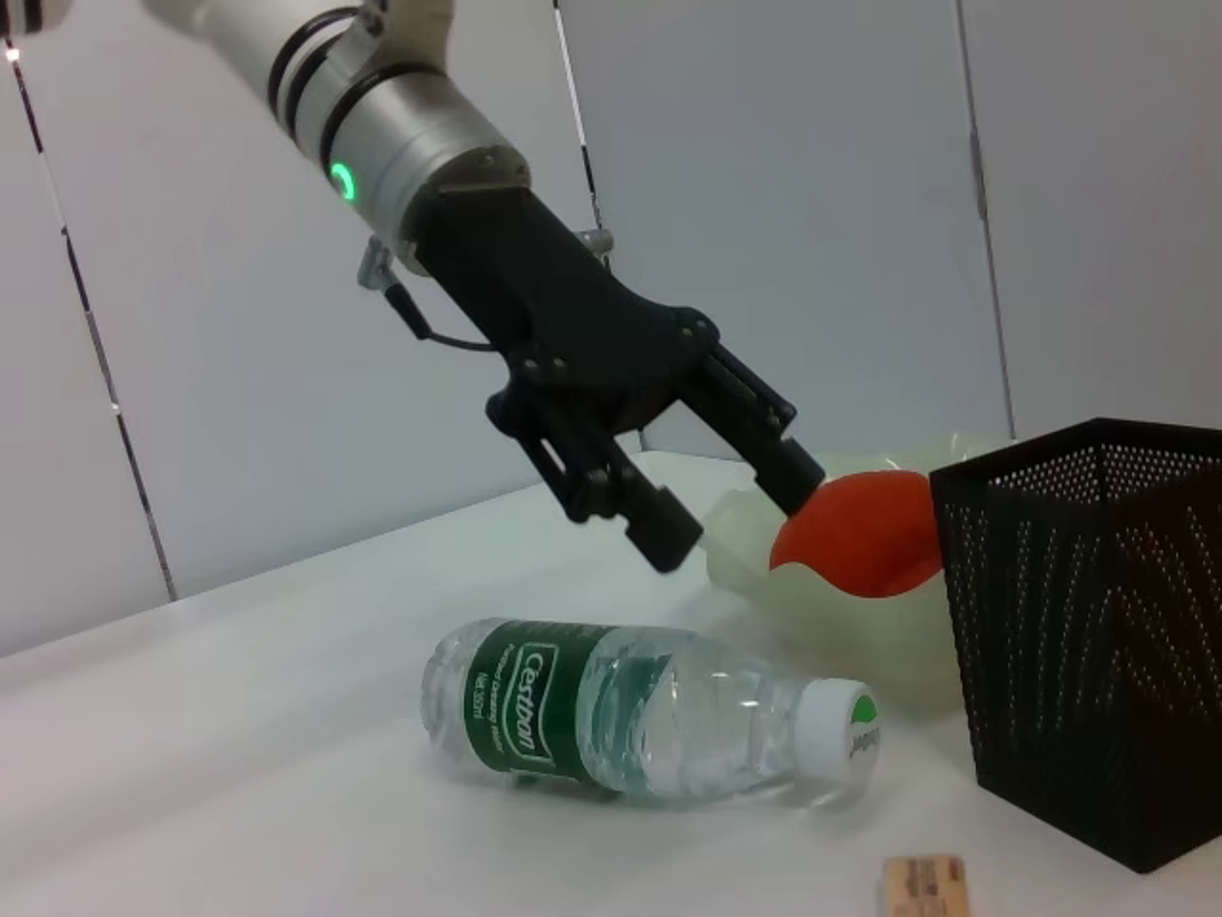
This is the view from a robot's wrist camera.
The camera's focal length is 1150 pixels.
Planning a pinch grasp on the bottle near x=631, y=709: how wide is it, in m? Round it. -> 0.06 meters
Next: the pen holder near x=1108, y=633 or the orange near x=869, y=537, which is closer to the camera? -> The pen holder
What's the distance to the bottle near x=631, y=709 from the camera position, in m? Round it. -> 0.37 meters
